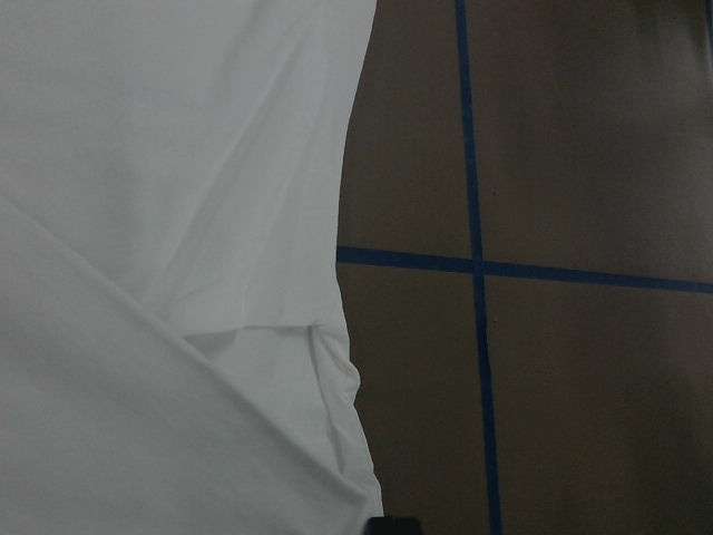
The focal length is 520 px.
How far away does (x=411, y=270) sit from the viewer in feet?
1.089

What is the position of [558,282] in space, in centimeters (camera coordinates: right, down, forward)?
(15.6, 0.9, 40.1)

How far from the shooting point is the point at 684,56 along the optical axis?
580 mm

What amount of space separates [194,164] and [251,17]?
102mm

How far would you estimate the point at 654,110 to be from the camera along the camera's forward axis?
0.524 metres

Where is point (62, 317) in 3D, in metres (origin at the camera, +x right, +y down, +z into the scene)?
(-0.126, 0.020, 0.222)

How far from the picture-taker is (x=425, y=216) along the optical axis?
1.136 feet

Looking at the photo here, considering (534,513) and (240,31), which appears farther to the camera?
(534,513)

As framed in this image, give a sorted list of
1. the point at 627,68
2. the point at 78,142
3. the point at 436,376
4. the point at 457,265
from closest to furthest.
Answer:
the point at 78,142 < the point at 436,376 < the point at 457,265 < the point at 627,68

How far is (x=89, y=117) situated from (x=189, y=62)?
0.062 m

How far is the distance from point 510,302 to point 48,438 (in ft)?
0.949

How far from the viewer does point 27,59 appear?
0.240m

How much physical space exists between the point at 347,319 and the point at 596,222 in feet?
0.854

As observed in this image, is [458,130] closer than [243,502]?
No

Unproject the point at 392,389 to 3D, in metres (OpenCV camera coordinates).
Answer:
(0.021, 0.071, 0.308)

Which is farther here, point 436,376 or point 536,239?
point 536,239

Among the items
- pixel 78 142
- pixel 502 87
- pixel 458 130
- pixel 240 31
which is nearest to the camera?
pixel 78 142

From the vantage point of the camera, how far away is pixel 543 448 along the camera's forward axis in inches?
14.20

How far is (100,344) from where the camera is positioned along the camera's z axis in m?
0.228

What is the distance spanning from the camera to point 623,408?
0.413 metres

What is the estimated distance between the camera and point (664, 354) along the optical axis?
0.455 metres

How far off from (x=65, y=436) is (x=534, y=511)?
288mm

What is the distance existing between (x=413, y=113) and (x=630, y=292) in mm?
249
